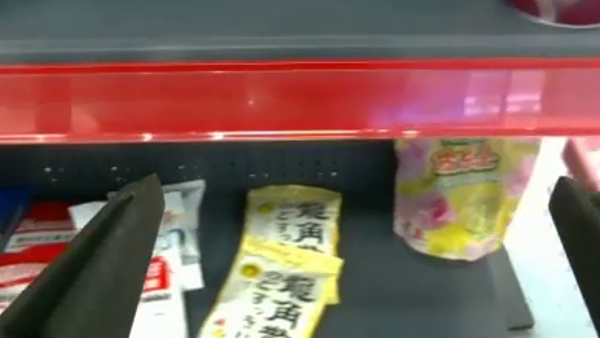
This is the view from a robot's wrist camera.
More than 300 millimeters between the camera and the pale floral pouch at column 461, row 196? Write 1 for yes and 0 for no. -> 1
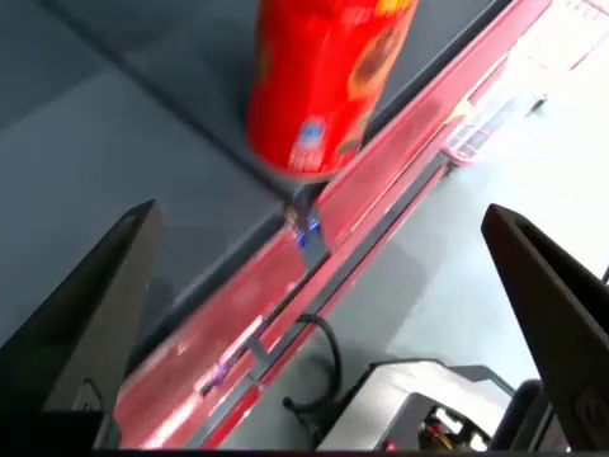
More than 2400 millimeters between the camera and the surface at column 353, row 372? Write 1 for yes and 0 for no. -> 0
